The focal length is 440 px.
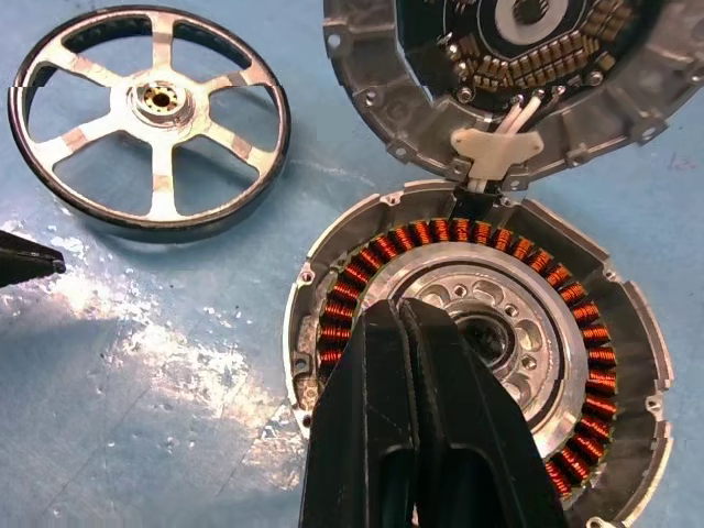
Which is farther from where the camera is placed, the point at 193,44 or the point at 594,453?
the point at 193,44

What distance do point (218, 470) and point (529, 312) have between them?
0.098 m

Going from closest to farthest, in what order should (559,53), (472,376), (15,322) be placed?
1. (472,376)
2. (559,53)
3. (15,322)

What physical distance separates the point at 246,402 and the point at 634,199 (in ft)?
0.581

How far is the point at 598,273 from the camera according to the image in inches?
4.90

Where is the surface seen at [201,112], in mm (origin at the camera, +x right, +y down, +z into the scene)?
(-48, -51, 143)

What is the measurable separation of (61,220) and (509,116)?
0.483ft

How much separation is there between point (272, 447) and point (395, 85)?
0.106 metres

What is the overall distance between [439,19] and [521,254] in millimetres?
68

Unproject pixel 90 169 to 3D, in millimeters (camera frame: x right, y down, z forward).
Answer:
(-92, -34, 154)

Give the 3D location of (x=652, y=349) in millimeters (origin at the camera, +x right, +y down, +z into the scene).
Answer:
(80, 22, 112)

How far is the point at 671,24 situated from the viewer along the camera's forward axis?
9.7 cm

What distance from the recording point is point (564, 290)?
4.90 inches

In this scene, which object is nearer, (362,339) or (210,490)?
(362,339)

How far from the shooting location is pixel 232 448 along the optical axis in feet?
0.412

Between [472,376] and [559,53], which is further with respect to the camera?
[559,53]

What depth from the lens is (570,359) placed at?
0.376 ft

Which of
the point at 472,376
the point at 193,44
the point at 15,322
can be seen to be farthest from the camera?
the point at 193,44

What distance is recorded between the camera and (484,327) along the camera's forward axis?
11.8cm

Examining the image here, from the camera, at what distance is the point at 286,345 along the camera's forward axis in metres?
0.106

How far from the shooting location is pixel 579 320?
0.120 meters

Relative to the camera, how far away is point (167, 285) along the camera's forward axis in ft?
0.473

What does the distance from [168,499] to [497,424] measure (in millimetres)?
100
